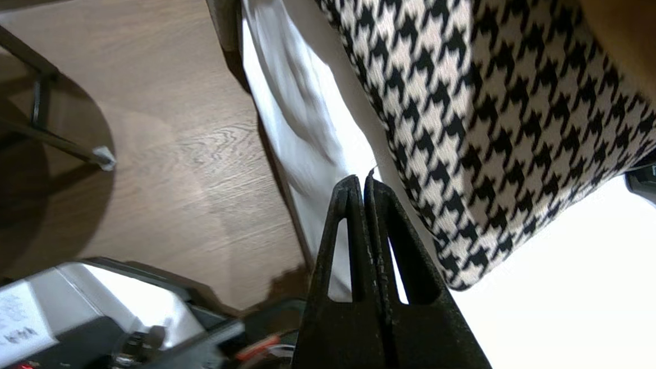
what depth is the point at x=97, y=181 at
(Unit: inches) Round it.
roughly 30 in
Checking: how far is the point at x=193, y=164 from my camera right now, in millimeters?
roughly 804 mm
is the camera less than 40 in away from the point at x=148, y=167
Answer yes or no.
yes
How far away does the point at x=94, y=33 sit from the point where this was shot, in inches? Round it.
roughly 32 in
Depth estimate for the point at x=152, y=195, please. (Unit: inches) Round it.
roughly 31 in
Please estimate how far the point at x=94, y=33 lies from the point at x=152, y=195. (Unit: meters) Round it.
roughly 0.40 m
